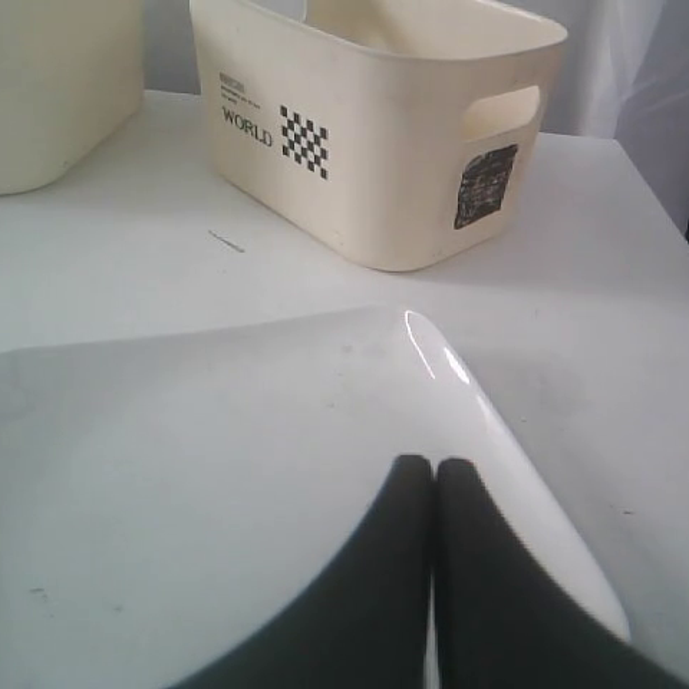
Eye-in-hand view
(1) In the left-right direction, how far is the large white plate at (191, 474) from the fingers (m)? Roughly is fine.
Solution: Left 0.11 metres.
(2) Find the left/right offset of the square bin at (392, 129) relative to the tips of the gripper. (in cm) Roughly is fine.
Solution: Left 2 centimetres.
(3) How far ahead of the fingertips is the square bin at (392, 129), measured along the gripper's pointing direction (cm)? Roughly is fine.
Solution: 30 centimetres.
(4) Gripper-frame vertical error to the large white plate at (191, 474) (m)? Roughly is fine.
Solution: Down 0.11 metres.
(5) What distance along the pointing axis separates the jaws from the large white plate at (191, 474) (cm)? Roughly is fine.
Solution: 17 centimetres.
